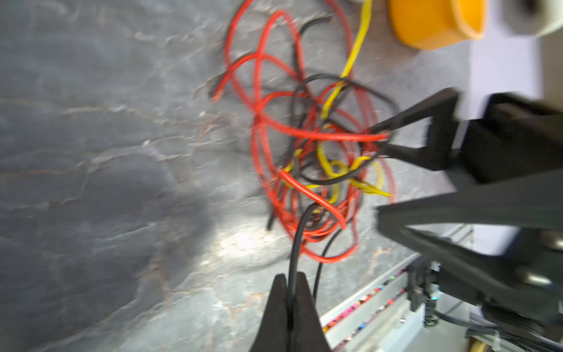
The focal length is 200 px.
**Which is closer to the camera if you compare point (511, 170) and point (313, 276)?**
point (511, 170)

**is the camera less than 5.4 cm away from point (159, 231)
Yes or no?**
No

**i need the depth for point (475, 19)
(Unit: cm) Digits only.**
28.3

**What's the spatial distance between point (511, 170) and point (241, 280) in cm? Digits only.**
18.7

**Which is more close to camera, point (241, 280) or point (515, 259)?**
point (515, 259)

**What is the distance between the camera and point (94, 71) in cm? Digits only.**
9.3

